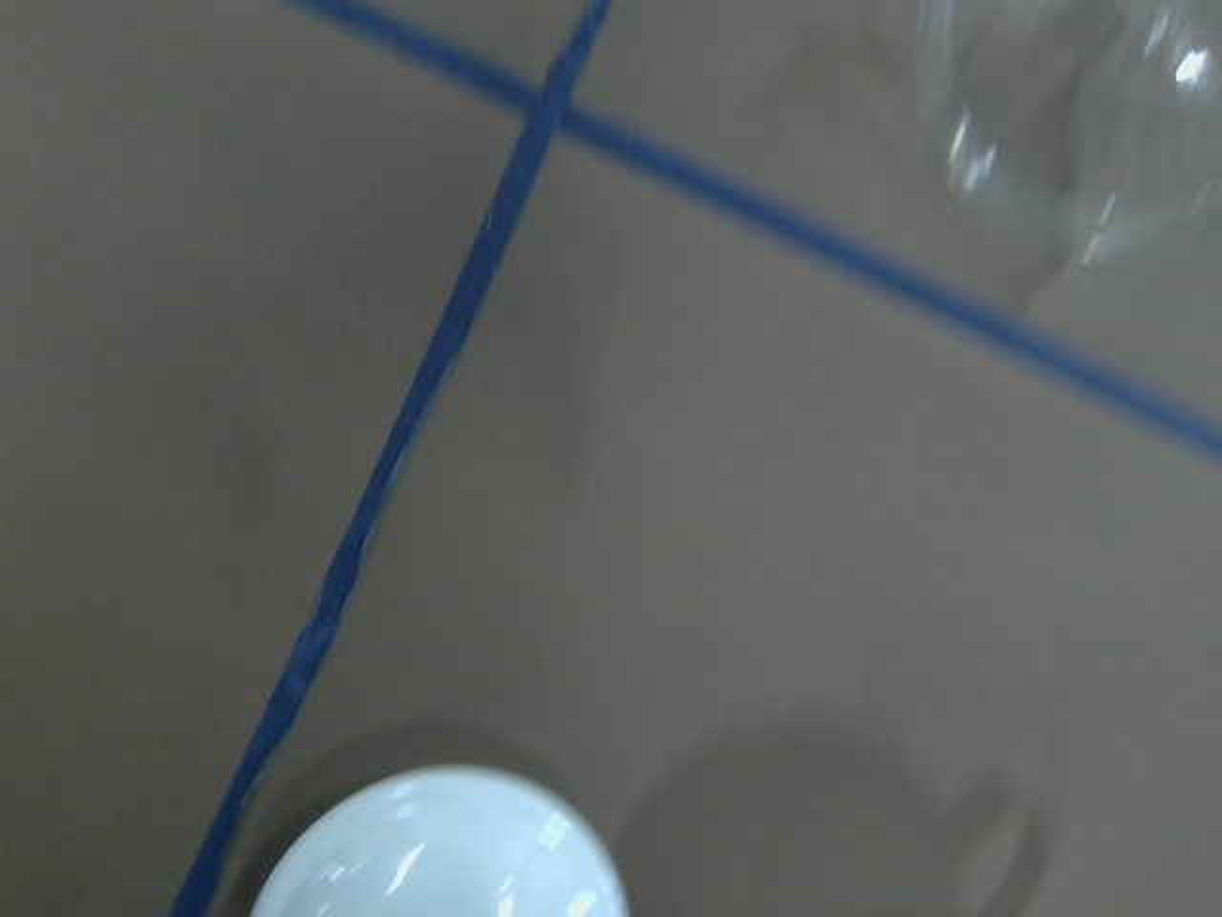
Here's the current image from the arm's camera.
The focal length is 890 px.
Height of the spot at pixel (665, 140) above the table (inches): 0
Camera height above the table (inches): 10
